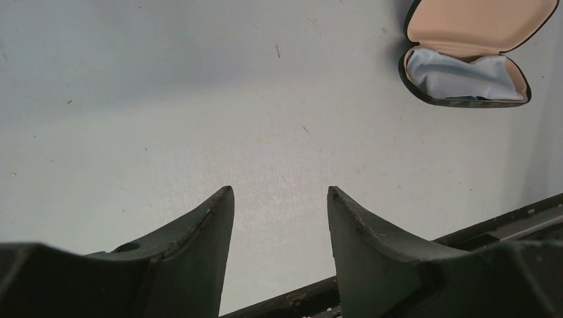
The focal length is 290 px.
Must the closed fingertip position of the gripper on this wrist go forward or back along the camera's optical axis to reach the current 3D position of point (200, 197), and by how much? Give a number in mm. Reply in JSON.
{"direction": "forward", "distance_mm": 89}

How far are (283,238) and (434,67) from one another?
0.215 m

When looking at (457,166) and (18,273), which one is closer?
(18,273)

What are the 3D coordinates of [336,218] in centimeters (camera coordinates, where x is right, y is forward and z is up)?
(2.3, 11.9, -2.5)

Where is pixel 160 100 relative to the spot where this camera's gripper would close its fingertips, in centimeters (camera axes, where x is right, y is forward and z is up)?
(-8.9, 6.0, 6.2)

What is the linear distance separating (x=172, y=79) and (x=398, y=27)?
0.206 meters

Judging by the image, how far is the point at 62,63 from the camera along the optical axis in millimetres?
183

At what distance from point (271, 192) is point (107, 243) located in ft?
0.450

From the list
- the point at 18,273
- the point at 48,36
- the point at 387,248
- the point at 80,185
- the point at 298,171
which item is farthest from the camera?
the point at 298,171

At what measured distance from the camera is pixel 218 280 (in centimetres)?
11.2

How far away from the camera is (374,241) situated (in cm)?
7.8

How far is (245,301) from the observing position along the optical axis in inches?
11.09

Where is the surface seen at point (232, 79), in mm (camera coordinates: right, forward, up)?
(-40, 223, 64)

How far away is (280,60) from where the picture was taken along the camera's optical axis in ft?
0.763

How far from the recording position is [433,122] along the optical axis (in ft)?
1.009

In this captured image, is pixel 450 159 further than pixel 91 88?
Yes

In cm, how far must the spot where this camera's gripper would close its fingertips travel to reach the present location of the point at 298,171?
11.7

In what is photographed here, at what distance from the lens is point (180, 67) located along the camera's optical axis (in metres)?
0.208

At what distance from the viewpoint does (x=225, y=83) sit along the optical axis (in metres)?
0.222

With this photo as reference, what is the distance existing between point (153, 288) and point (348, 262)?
0.066 metres

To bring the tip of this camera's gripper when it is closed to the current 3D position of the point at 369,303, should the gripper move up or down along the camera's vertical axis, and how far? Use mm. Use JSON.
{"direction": "down", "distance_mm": 21}

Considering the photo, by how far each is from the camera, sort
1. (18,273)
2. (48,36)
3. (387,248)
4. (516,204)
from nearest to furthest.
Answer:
(18,273) → (387,248) → (48,36) → (516,204)

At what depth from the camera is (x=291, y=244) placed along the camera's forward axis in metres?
0.284

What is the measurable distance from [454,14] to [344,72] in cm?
13.3

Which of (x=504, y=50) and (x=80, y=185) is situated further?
(x=504, y=50)

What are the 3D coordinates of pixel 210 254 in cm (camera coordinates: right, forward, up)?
(-2.5, 9.9, -3.3)

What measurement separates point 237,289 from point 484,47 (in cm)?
35.2
